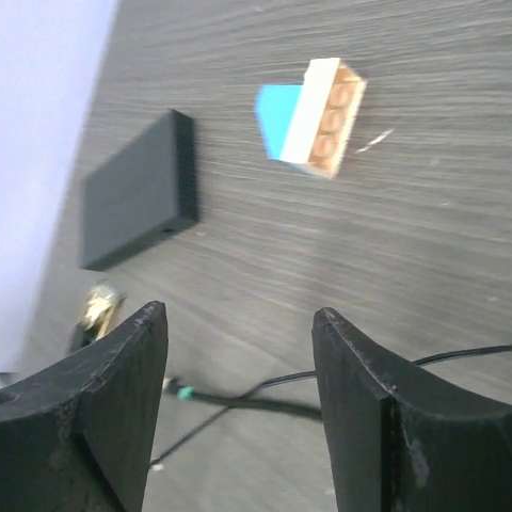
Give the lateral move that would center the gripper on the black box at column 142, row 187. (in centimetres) 8.9 cm left
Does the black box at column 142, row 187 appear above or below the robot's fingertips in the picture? above
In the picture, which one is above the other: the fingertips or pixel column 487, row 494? the fingertips
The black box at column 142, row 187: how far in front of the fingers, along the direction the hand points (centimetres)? 22.8 cm
